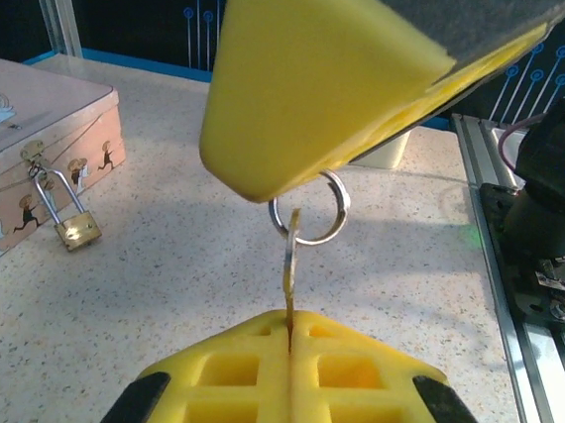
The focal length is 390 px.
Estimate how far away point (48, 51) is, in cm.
71.9
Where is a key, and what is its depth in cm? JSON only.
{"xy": [289, 319], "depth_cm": 8.3}
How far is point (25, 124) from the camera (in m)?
0.330
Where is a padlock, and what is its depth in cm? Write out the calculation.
Location: (78, 230)
Edge pixels: (41, 167), (86, 243)
Size in pixels = √((86 - 41)² + (243 - 167)²) = 88 px
Actual size ≈ 7.6 cm
Distance from the camera = focal length · actual size / size in pixels = 390 · 7.6 / 88 = 33.7 cm
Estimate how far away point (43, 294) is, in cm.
29.5
